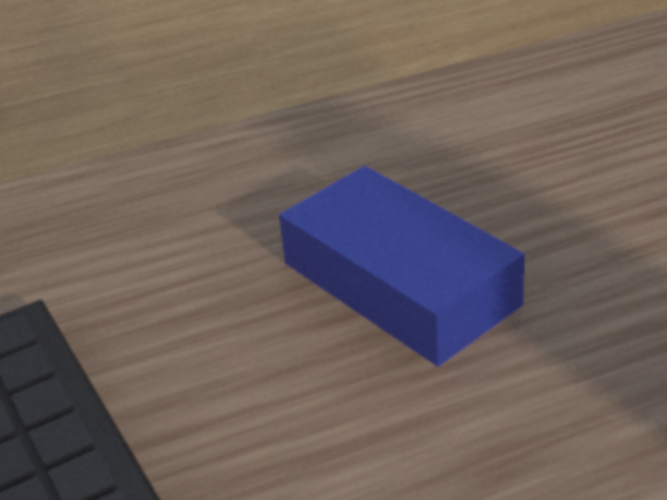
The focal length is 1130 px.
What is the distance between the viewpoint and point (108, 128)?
6.638ft

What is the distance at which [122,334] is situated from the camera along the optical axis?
416 mm

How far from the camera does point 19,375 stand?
14.88 inches

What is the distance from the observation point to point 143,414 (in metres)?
0.384

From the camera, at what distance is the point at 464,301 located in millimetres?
384

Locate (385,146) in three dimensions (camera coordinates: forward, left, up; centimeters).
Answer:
(50.2, -2.3, 4.6)

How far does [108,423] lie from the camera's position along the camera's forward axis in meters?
0.362

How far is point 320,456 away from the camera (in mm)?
363

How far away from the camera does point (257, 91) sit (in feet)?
6.853

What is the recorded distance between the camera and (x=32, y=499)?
0.336 metres
